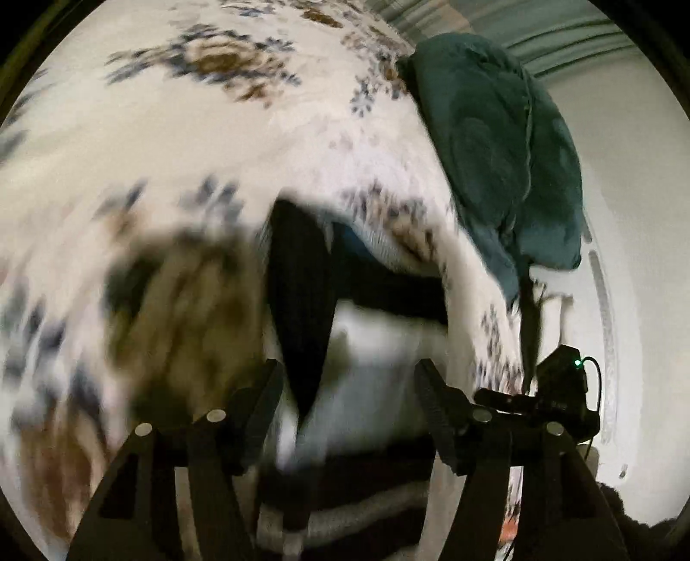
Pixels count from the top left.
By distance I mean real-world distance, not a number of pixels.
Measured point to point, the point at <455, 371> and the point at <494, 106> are 0.57m apart.
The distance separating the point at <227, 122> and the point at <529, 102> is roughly 0.81m.
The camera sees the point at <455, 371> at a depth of 0.36m.
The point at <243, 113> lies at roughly 0.21m from the camera.
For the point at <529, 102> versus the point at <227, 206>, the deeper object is the point at <529, 102>.
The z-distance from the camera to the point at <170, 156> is 0.16m.
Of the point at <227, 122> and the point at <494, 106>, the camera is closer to the point at <227, 122>.
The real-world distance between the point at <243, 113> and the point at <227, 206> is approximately 0.12m.
